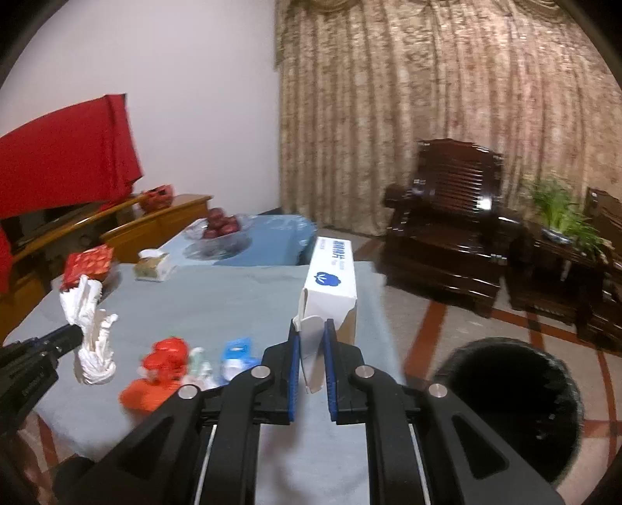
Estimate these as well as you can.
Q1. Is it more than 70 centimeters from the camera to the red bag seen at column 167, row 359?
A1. No

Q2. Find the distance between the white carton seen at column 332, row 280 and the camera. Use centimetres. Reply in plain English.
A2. The white carton seen at column 332, row 280 sits about 13.5 centimeters away.

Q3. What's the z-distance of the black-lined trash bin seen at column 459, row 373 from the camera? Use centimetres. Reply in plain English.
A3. 32.0 centimeters from the camera.

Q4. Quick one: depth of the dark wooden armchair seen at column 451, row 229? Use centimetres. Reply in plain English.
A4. Approximately 147.0 centimeters.

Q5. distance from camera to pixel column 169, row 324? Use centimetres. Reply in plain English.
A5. I'd estimate 46.6 centimeters.

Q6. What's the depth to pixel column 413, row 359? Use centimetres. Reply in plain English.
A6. About 95.8 centimeters.

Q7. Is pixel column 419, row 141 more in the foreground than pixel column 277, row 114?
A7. Yes

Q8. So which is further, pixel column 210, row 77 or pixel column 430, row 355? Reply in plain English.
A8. Pixel column 210, row 77 is farther.

